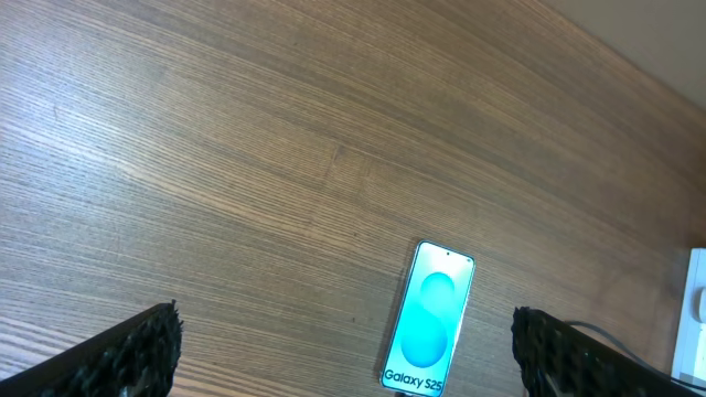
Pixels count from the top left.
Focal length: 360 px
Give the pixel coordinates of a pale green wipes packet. Not in frame
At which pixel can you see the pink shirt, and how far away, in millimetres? Not in the image
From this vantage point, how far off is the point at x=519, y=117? 426 mm
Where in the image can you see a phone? x=430, y=321
